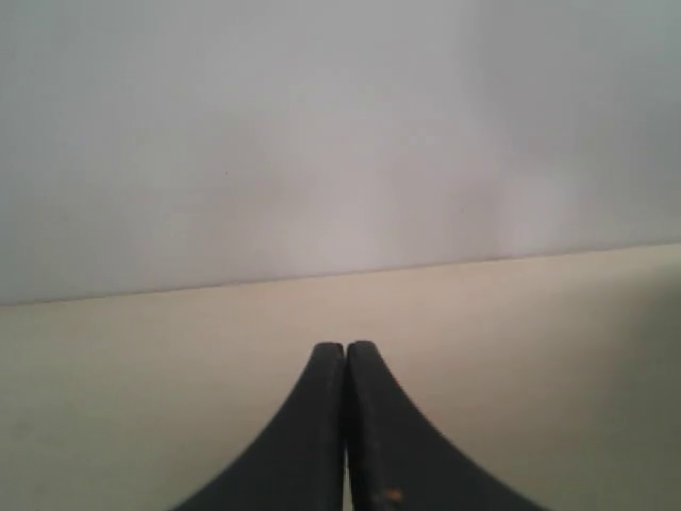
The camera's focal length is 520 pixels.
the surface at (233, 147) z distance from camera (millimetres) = 673
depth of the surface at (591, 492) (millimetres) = 359
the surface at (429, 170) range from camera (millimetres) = 671
